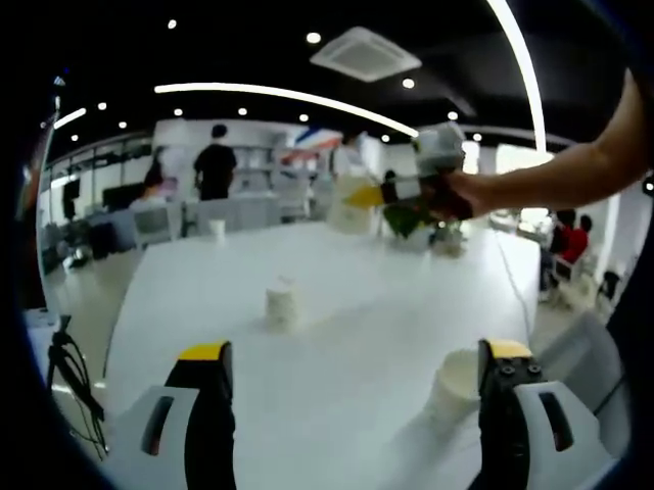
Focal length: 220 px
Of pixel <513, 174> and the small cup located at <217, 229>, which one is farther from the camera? the small cup located at <217, 229>
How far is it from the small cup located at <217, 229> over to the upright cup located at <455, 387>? 0.941 meters
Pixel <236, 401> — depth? 0.208 meters
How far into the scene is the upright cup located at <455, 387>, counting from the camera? 0.156 meters
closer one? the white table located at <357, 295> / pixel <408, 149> the white table located at <357, 295>
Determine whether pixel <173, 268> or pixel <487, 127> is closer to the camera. pixel <173, 268>
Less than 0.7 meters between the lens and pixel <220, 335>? yes
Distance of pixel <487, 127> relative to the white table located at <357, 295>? 4.846 meters
